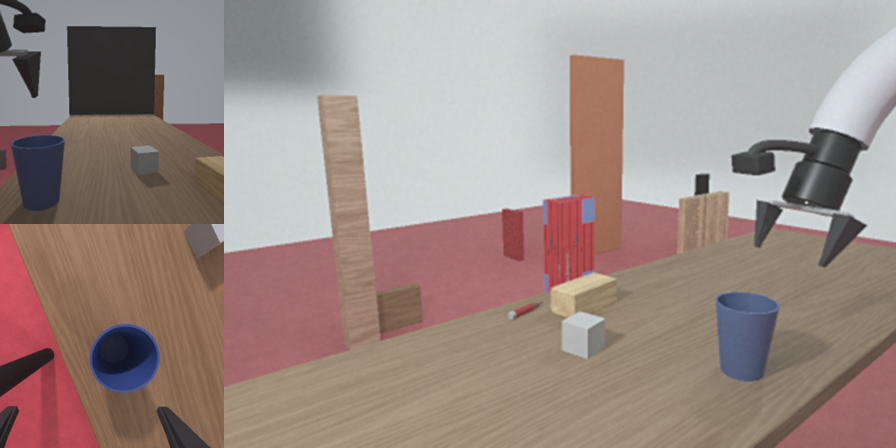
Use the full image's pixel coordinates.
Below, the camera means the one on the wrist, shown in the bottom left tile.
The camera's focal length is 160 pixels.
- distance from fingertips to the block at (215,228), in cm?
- 29.0cm.
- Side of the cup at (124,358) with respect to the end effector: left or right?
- Right.
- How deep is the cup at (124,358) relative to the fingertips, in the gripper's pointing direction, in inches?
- 6.3in.
